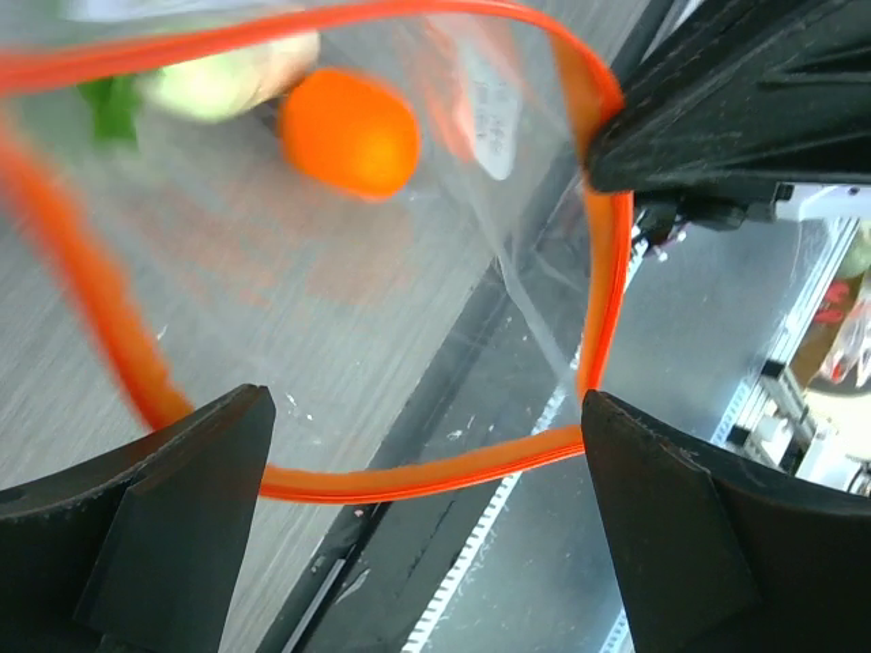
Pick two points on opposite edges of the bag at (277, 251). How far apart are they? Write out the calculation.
Actual size ≈ 34.9 cm
Opposite edges: (38, 251), (534, 251)
Size in the image = 534 - 38 = 496 px
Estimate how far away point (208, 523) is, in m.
0.106
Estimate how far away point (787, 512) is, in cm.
6.4
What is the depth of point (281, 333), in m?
0.352
